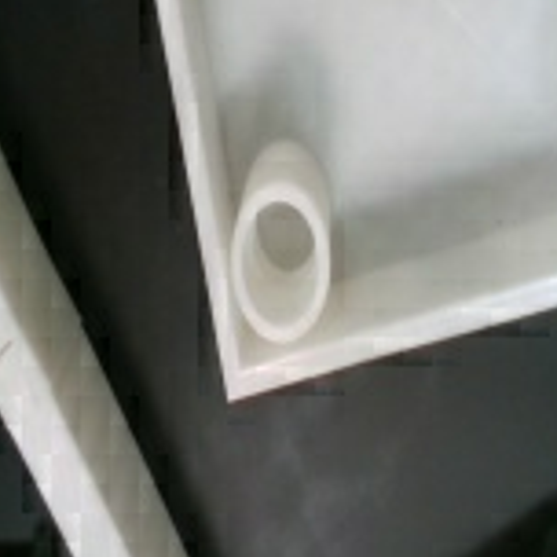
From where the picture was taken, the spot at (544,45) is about nineteen centimetres away.
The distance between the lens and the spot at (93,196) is twenty-one centimetres.
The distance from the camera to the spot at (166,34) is seventeen centimetres.
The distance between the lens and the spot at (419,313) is nineteen centimetres.
